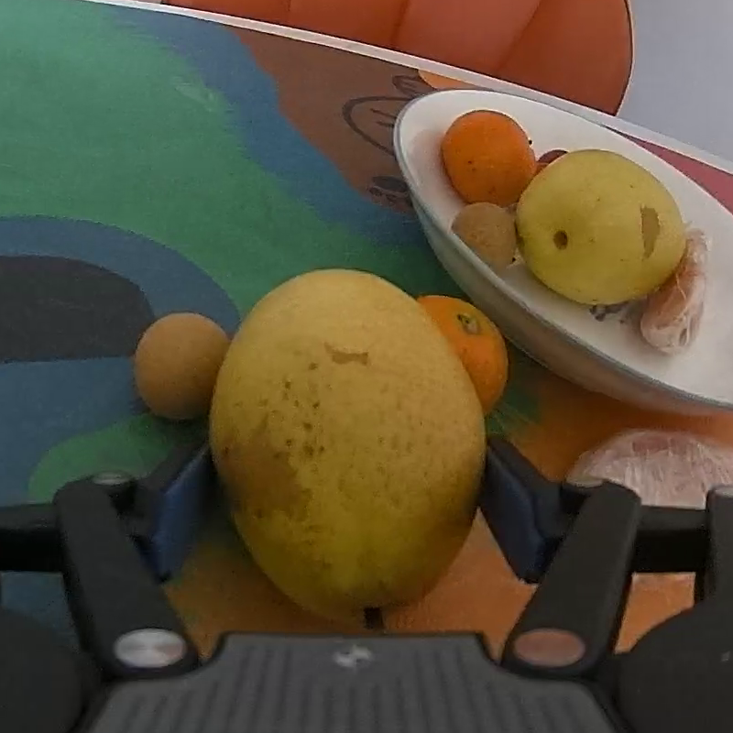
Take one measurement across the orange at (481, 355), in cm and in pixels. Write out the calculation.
Physical size ≈ 3.1 cm
Edges: (447, 297), (503, 391)
Apparent size = √((503 − 447)² + (391 − 297)²) = 109 px
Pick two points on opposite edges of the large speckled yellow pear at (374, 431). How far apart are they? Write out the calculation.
Physical size ≈ 5.2 cm
Edges: (223, 484), (476, 396)
Apparent size = √((476 − 223)² + (484 − 396)²) = 268 px
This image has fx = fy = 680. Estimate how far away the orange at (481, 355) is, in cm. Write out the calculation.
Depth = focal length × physical size ÷ apparent size = 680 × 3.1 ÷ 109 = 19.3 cm
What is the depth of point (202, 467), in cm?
12.8
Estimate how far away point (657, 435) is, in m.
0.195
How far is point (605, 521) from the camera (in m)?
0.087
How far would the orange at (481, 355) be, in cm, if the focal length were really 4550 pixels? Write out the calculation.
Depth = focal length × physical size ÷ apparent size = 4550 × 3.1 ÷ 109 = 129.4 cm
